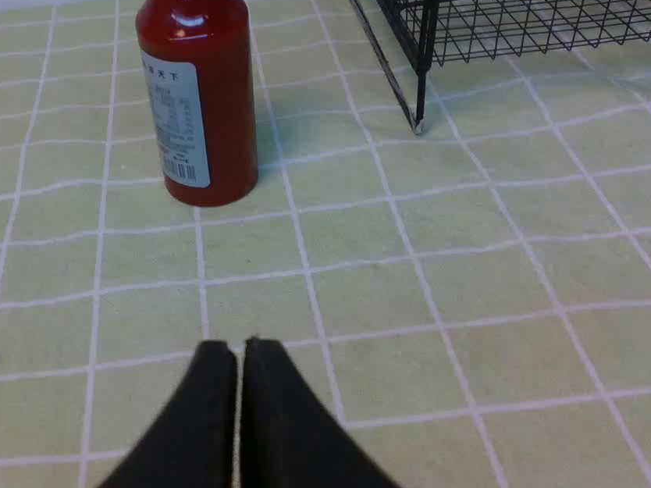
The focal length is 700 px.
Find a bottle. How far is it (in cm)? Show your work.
Position in the image: (199, 83)
Edges: (143, 69), (250, 62)
Span in the image = sqrt((250 - 143)^2 + (69 - 62)^2) = 107 px
Actual span ≈ 4.8 cm
Distance = focal length * actual span / span in the image = 700 * 4.8 / 107 = 31.4 cm
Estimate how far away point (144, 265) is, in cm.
32.8
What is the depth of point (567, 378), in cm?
26.4
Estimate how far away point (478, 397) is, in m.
0.262
